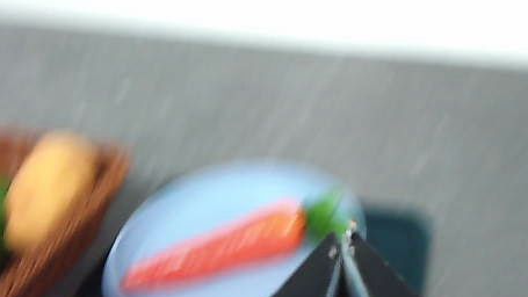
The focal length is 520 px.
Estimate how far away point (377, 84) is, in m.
0.740
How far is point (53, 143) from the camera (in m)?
0.472
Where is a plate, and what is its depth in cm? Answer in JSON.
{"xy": [195, 217], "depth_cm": 48.0}
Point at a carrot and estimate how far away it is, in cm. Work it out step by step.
Location: (218, 244)
Opposite edges: (121, 286), (334, 208)
Span in pixels = sqrt((334 - 121)^2 + (286 - 208)^2) = 227 px
Actual span ≈ 17.4 cm
Distance = focal length * actual span / span in pixels = 520 * 17.4 / 227 = 39.9 cm
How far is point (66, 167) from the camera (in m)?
0.452
